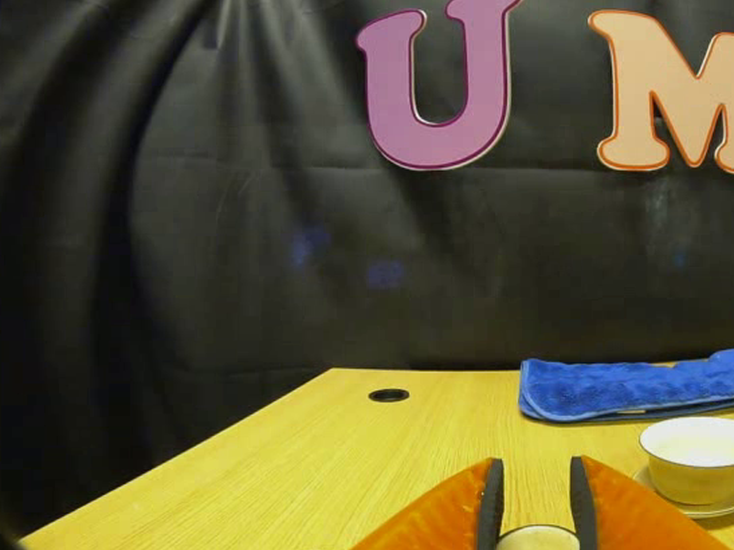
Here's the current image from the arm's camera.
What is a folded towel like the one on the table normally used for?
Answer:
It is normally used for drying or wiping things.
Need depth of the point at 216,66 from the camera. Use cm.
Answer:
66.8cm
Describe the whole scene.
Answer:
A gripper with orange sides and dark fingertips is over a light wooden table, with a pale round object between its fingers. A cream cup on a saucer sits on the right, with a folded blue towel behind it. A black curtain hangs behind the table, with a purple letter U and a peach letter M on it.
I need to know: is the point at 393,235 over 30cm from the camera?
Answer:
Yep
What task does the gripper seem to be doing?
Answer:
Handling a small, round, pale object
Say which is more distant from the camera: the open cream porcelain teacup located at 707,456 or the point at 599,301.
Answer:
The point at 599,301
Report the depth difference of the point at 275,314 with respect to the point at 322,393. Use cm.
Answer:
13.4cm
